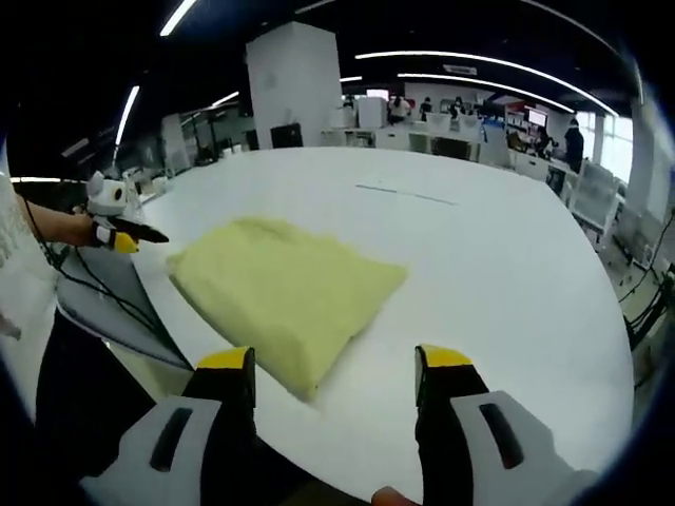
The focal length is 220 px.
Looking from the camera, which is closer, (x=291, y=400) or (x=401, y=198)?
(x=291, y=400)

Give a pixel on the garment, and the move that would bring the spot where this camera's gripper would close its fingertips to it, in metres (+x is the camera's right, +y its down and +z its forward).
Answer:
(281, 299), offset (-0.080, 0.006, 0.149)

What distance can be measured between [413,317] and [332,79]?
12.358 ft

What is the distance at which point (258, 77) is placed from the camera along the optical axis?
248.2 cm

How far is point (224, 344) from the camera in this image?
225 mm

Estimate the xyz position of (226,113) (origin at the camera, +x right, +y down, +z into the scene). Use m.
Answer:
(-3.278, -4.217, 5.207)

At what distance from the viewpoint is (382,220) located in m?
0.436

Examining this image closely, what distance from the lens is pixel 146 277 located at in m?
0.343

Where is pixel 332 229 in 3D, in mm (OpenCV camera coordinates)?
(-4, -44, 424)

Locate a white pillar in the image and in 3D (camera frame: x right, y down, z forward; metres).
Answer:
[296, 84], at (-0.516, -2.296, 2.391)

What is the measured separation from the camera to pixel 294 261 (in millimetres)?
338

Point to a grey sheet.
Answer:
[105, 306]

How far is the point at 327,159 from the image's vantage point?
36.79 inches

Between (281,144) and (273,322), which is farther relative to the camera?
(281,144)

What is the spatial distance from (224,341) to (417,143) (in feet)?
8.912

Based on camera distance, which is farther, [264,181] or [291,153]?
[291,153]

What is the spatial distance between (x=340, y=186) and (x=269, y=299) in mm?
447

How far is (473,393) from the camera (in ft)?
0.191

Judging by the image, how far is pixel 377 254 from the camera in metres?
0.346

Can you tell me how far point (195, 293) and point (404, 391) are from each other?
0.960 ft
